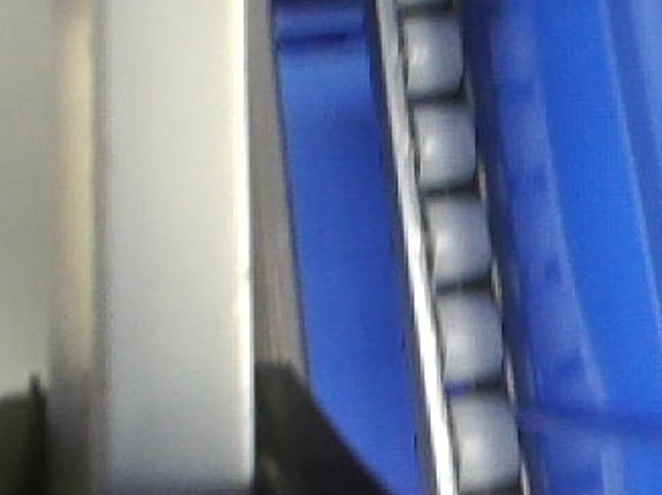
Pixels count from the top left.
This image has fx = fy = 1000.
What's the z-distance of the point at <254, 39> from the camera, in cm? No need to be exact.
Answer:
I'd say 23 cm.
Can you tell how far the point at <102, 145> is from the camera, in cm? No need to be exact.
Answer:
Roughly 9 cm.
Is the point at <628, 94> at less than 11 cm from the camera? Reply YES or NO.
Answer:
NO
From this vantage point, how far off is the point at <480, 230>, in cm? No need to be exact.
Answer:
Estimated at 37 cm.
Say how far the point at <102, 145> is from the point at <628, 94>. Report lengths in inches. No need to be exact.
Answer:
The distance is about 6 in.
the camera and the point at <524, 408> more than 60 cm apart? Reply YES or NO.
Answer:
NO
